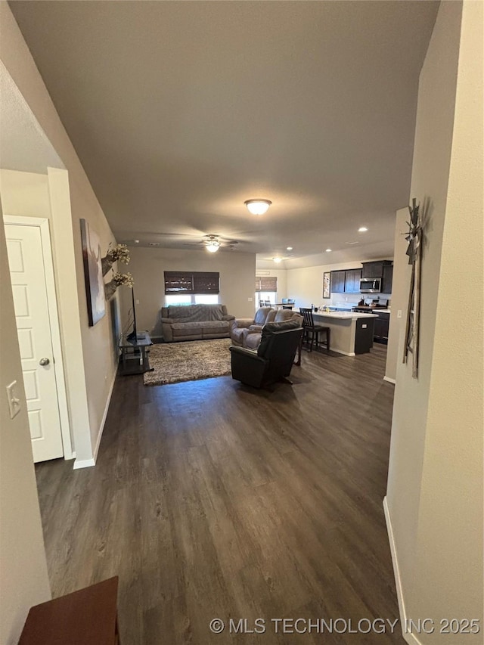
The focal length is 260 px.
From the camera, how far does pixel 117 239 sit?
19.7ft

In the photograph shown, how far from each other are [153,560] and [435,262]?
6.78ft

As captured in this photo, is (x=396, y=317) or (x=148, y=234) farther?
(x=148, y=234)

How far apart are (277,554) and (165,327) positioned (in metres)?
6.15

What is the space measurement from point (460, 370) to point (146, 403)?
134 inches

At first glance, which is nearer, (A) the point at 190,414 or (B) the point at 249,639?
(B) the point at 249,639

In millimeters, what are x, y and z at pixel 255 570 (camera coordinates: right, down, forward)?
(76, 1351, 1428)

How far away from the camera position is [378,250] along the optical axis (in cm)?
704

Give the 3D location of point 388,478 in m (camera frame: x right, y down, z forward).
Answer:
(1.05, 1.12, 1.88)

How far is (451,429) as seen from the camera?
0.96 metres

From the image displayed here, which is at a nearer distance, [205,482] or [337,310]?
[205,482]

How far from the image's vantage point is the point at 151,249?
24.1ft

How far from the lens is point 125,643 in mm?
1120

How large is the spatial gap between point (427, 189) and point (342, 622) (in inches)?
80.3

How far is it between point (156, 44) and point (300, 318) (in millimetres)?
4453

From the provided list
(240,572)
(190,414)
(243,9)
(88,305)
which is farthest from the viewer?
(190,414)

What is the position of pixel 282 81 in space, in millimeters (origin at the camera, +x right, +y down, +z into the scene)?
(223, -1327, 1442)

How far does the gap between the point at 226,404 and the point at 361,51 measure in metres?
3.31

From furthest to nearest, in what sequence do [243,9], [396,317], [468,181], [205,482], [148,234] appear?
[148,234]
[396,317]
[205,482]
[243,9]
[468,181]

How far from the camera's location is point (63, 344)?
2.17 metres

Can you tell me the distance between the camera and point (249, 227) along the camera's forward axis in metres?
4.95

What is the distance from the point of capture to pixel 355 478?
2119 millimetres

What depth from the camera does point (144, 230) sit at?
5.10 m
